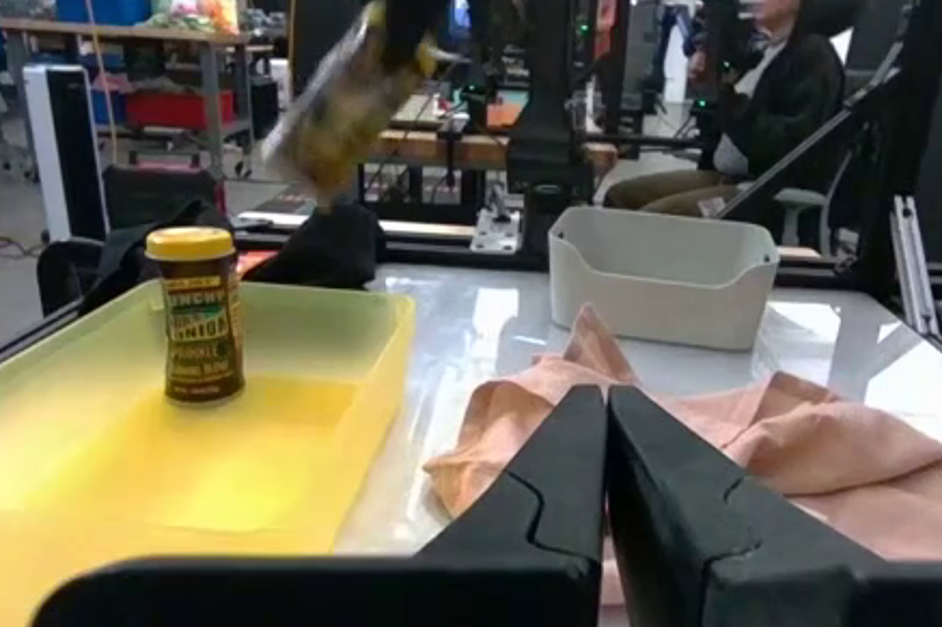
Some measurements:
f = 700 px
The estimated length of the yellow-lidded spice jar at column 188, row 251 is 4.6 in.
The photo places the pink cloth at column 865, row 472 at a depth of 16.2 in.
The yellow-lidded spice jar at column 188, row 251 appears at a camera distance of 16.6 in.
